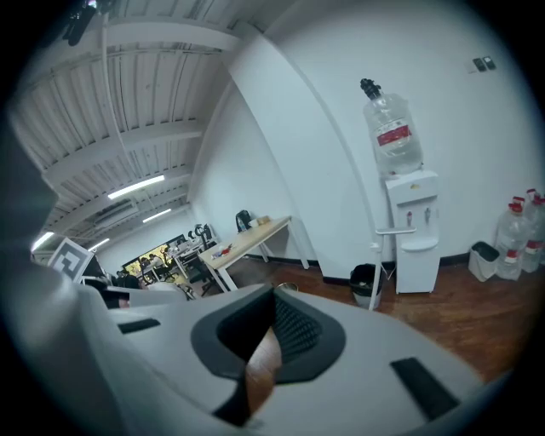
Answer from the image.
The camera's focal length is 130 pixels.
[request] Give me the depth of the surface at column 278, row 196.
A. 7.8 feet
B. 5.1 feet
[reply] B. 5.1 feet
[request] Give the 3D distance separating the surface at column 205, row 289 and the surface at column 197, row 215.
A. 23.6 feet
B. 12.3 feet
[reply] B. 12.3 feet
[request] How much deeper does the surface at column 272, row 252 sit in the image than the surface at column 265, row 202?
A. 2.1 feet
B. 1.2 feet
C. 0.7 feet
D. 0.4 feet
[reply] B. 1.2 feet
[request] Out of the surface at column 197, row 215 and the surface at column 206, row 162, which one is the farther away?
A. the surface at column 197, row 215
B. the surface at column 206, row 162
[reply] A. the surface at column 197, row 215
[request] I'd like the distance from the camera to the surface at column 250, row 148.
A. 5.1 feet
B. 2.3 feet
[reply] A. 5.1 feet
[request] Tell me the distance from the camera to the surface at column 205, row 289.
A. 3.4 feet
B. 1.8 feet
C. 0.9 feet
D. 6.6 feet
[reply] D. 6.6 feet
